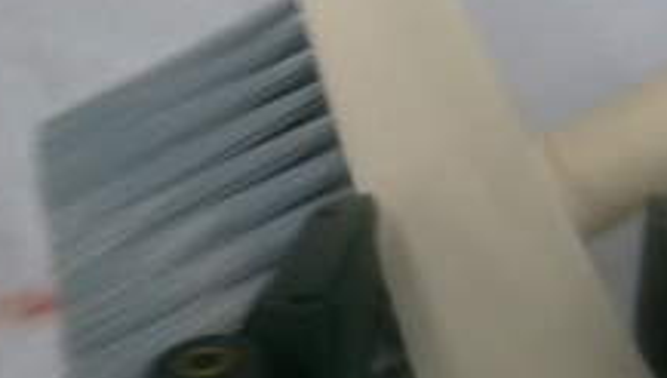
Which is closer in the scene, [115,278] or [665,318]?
[665,318]

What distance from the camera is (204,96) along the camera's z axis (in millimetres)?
167

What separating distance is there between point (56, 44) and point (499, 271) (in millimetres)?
134

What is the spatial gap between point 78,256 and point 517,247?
3.99 inches

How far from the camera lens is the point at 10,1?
18.5 cm

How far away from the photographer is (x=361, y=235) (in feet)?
0.301

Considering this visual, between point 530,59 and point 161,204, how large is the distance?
0.094m

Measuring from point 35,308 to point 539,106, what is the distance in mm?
120

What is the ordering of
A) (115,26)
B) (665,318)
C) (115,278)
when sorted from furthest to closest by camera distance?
(115,26)
(115,278)
(665,318)

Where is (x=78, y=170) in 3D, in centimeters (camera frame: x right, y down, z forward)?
(-5.5, -0.4, 16.2)

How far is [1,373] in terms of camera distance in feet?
0.472

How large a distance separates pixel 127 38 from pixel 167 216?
5.7cm

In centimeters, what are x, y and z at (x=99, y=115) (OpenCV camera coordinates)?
(-5.3, -1.7, 16.8)

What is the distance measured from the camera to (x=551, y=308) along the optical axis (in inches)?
3.24

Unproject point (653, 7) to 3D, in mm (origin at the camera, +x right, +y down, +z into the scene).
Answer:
(86, -49, 171)

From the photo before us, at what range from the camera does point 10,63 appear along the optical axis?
0.579 feet

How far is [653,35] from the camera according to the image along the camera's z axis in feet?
0.548

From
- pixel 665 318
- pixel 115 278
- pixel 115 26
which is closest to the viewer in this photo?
pixel 665 318

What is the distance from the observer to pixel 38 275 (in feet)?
0.500

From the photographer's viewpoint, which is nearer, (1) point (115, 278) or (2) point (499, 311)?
(2) point (499, 311)

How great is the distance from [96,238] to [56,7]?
0.065 m

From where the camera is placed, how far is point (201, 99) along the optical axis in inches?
6.55
